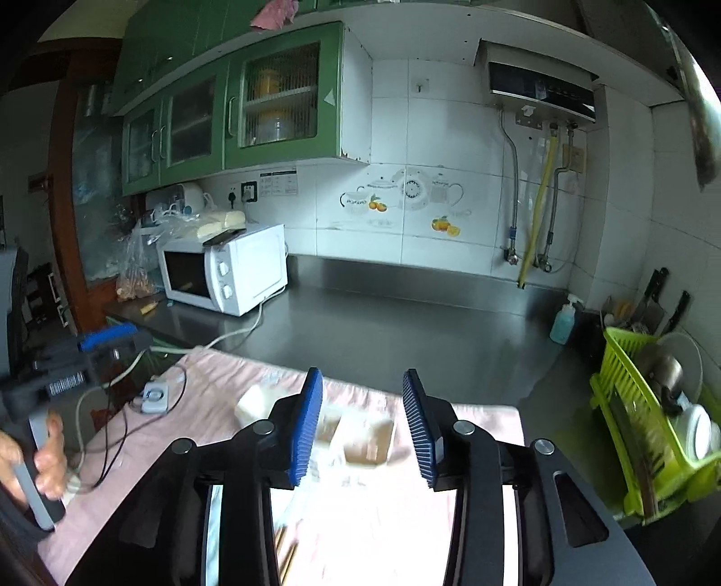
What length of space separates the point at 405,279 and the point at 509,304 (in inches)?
15.87

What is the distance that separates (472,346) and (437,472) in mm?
730

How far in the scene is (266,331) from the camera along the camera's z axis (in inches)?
30.45

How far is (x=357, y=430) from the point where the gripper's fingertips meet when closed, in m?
0.234

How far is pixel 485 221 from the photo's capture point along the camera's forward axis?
2.765 ft

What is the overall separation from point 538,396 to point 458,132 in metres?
0.818

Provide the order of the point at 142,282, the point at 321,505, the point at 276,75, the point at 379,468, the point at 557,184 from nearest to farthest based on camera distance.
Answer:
the point at 379,468 → the point at 321,505 → the point at 276,75 → the point at 557,184 → the point at 142,282

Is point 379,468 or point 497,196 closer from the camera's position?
point 379,468

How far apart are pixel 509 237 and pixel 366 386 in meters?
0.694

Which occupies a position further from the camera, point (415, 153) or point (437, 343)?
point (415, 153)

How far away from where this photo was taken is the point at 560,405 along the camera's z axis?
1.618ft

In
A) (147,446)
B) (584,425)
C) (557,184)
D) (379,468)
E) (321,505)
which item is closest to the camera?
(379,468)

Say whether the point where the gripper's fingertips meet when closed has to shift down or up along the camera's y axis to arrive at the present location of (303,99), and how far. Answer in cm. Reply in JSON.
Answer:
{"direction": "up", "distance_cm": 61.3}

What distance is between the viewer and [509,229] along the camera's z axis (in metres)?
0.823

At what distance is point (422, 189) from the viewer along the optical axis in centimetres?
86.6

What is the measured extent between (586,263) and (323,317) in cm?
90.5

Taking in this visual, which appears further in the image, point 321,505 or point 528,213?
point 528,213

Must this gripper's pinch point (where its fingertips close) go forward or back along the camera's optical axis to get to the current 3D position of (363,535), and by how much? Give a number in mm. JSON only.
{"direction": "forward", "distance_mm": 149}

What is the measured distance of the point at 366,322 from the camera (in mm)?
844

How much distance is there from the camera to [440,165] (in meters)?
0.811

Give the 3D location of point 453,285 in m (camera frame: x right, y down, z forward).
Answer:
(0.334, -0.076, 0.952)

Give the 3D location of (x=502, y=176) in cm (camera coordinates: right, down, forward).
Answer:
(47.3, -43.2, 76.0)

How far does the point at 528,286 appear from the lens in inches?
34.01

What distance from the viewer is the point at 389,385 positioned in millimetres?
589

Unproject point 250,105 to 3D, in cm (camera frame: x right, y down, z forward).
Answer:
(-31.9, -58.9, 61.0)

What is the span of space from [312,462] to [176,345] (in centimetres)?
66.1

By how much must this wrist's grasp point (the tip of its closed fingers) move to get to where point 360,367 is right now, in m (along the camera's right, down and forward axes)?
(0.002, 0.106, 0.518)
